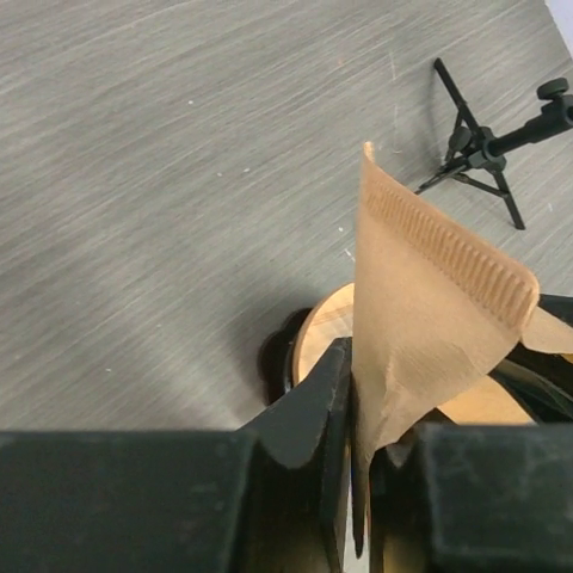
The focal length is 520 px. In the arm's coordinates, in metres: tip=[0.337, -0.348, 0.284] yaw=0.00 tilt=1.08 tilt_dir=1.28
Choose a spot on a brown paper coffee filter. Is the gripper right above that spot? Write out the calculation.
Brown paper coffee filter: pixel (448, 310)
Spot straight below the gripper: (194, 357)
Error right in the image ≈ -0.015 m, after correcting for the viewing angle (in raw pixels, the point is right of the landing spot)
Error up in the image ≈ 0.006 m
Image right, in the arm's axes = (cos(yaw), sin(yaw)) = (cos(0.00), sin(0.00)) = (1.000, 0.000)
Image up, in the arm's axes = (-sin(yaw), cos(yaw)) = (0.000, 1.000)
Move = error right · image right + error up · image up = -0.015 · (1.000, 0.000) + 0.006 · (0.000, 1.000) = (-0.015, 0.006) m
Goal = tip + move = (0.337, -0.348) + (-0.015, 0.006) = (0.322, -0.342) m
Distance to move = √((-0.015)² + 0.006²) = 0.016 m
Lined up (within 0.02 m)? 0.016 < 0.02, so yes
